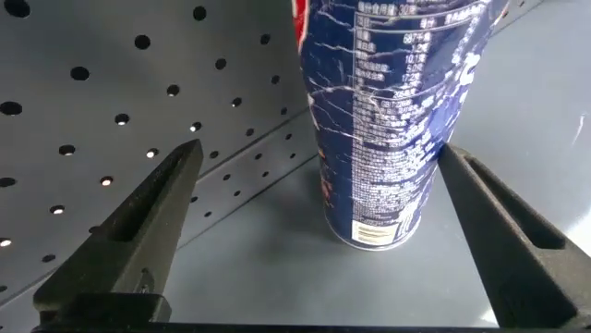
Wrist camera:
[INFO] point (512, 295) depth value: 8.1 cm
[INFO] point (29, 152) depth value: 11.4 cm
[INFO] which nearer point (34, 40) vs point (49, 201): Point (34, 40)
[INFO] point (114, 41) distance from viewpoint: 10.6 cm
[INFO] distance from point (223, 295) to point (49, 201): 10.9 cm
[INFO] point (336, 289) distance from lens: 18.7 cm
